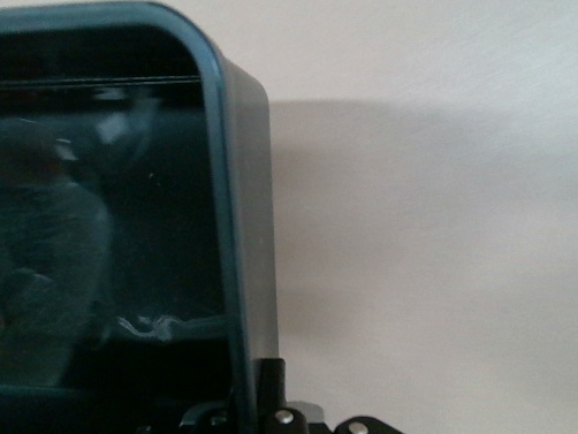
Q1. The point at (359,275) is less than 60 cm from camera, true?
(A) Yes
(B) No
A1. A

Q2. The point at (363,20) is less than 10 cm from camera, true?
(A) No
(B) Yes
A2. A

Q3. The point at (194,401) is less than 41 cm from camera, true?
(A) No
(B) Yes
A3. B

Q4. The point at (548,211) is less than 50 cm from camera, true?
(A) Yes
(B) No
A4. A

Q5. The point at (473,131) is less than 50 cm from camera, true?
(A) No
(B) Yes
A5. B

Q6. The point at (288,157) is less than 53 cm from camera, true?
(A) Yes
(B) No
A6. A

